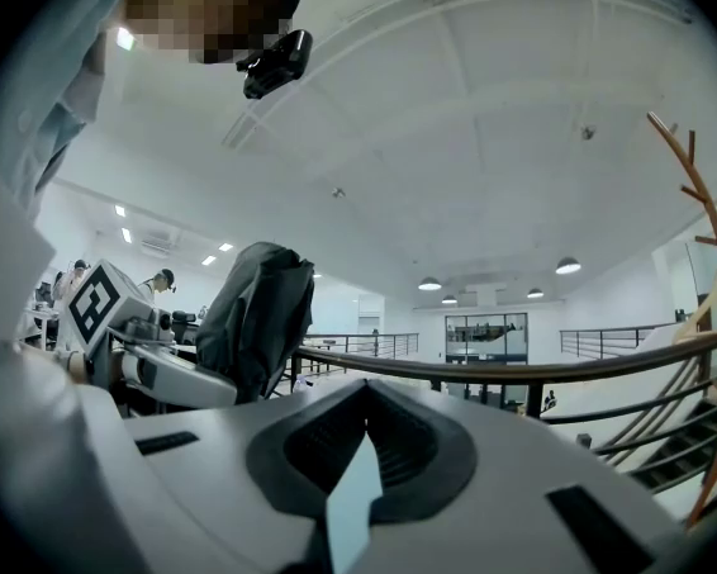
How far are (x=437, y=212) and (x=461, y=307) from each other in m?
4.056

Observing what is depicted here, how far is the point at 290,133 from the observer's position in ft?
7.062

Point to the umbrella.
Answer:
(260,316)

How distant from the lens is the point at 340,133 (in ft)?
7.165

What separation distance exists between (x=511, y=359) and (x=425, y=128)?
738.9cm

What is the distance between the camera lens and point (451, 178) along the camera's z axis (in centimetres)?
274.3

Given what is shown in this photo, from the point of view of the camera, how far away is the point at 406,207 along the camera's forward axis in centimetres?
359.5

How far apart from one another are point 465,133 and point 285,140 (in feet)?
8.177

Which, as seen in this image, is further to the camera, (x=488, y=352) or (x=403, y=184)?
(x=488, y=352)

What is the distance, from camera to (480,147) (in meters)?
2.063

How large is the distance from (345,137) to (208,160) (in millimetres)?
2161

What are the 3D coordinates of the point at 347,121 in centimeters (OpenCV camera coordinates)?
(-16.8, -212.9, 199.4)

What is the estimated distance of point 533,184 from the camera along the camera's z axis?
233.7 centimetres

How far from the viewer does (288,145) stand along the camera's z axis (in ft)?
7.604

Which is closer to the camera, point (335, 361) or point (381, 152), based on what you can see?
point (335, 361)

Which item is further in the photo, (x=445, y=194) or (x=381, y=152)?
(x=445, y=194)

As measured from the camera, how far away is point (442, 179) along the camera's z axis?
2.801m

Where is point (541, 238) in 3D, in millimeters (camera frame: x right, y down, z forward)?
(4620, -1220, 3569)
